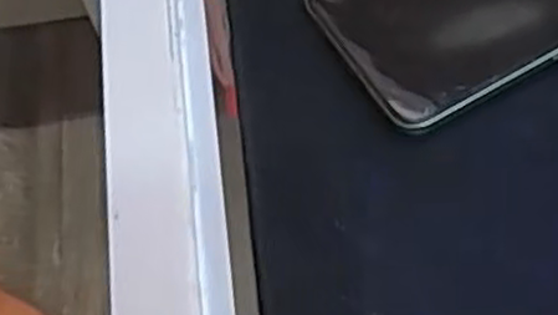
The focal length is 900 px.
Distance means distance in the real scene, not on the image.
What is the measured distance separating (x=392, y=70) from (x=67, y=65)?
146.4 centimetres

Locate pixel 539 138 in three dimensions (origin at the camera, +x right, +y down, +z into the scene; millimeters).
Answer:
(93, -7, 312)

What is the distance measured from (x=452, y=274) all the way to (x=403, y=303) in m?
0.020

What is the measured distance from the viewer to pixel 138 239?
0.308m

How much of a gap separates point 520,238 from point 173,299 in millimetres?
117

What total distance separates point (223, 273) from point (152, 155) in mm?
49

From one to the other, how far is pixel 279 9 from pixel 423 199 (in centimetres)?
9.4

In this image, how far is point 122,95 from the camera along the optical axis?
0.329 metres

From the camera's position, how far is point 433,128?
313 mm

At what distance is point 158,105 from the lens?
0.333 meters

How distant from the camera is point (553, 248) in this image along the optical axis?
293 millimetres

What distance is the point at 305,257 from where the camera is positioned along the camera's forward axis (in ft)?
0.980

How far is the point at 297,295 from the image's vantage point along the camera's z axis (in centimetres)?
29.2

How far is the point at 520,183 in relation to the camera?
30.5cm

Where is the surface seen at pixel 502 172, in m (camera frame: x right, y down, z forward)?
(0.078, 0.005, 0.308)

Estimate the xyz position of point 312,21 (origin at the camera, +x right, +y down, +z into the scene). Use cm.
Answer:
(1.3, -5.1, 33.7)

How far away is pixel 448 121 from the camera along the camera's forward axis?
313 millimetres

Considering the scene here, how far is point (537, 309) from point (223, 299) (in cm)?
10.4
